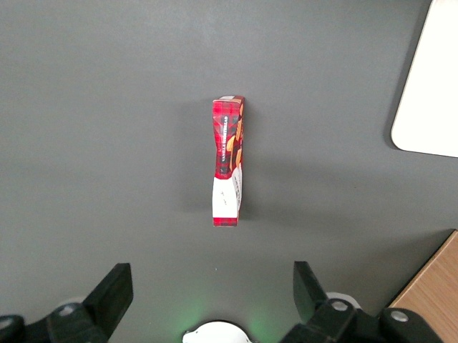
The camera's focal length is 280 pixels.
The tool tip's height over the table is 38.9cm.
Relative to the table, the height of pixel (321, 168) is 0.0cm.
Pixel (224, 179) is 11.3cm above the table.
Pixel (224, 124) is 11.6cm above the table.
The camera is 52.8cm above the table.
